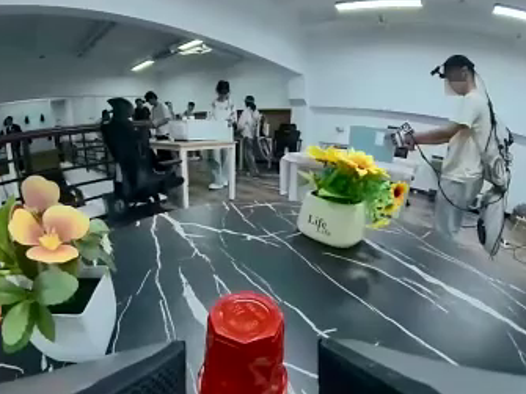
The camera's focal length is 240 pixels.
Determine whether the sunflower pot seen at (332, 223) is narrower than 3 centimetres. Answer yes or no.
no
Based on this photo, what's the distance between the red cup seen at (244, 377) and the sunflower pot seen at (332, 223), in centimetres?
31.7
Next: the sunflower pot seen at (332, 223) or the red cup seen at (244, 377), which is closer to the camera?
red cup
